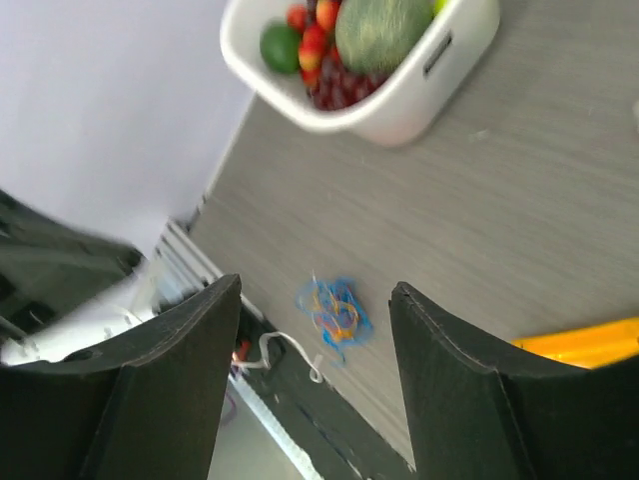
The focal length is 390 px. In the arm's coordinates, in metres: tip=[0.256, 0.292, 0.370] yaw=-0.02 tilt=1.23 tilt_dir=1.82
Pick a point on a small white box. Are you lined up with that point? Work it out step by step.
Small white box: at (400, 110)
Going straight down, the gripper lands at: (509, 327)
Offset right in the picture ≈ -0.065 m
Offset up in the picture ≈ 0.231 m
Picture right, in the arm's axes = (cos(yaw), sin(yaw)) = (cos(-0.02), sin(-0.02)) = (1.000, -0.020)
Picture up, in the arm's axes = (-sin(yaw), cos(yaw)) = (0.020, 1.000)
Move = offset right · picture right + offset up · picture up = -0.065 · (1.000, -0.020) + 0.231 · (0.020, 1.000) = (-0.060, 0.232) m
New position = tip + move = (0.256, 0.292) + (-0.060, 0.232) = (0.196, 0.524) m
Distance to move = √((-0.060)² + 0.232²) = 0.240 m
Lined up (within 0.02 m)? 0.240 ≥ 0.02, so no
